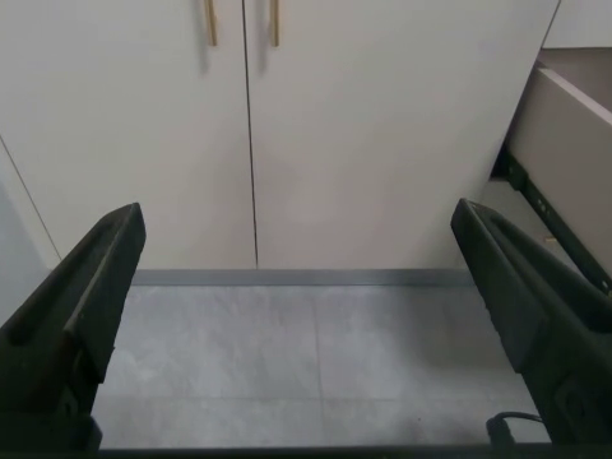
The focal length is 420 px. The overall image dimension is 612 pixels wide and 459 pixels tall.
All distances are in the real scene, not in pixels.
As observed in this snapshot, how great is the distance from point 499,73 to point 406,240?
0.34m

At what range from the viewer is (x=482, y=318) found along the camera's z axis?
955 millimetres

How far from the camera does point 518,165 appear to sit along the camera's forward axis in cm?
71.0

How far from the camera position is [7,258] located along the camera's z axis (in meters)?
0.72

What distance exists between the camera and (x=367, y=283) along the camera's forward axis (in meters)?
1.02

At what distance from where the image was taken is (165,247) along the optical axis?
2.734 ft

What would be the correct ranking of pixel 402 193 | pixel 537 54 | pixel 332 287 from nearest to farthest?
pixel 537 54
pixel 402 193
pixel 332 287

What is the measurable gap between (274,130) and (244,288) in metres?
0.46

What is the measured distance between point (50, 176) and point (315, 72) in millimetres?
490

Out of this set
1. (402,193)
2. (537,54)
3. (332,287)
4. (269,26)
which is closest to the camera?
(269,26)

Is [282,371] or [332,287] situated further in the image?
[332,287]

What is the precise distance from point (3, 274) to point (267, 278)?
0.54 m

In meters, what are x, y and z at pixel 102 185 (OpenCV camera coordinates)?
(-0.364, -0.079, 0.720)

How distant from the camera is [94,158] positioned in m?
0.68

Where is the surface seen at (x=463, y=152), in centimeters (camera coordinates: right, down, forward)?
(26.3, -12.9, 72.7)

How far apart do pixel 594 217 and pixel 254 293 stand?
68.0cm

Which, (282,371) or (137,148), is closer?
(137,148)

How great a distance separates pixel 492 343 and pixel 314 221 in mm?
467

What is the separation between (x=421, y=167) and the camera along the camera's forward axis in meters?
0.74

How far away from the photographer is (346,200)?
78.3 cm

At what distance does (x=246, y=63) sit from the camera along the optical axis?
1.971 feet

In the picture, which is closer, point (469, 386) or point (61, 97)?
point (61, 97)

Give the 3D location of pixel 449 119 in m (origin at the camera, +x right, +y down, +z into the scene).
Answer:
(0.226, -0.174, 0.684)
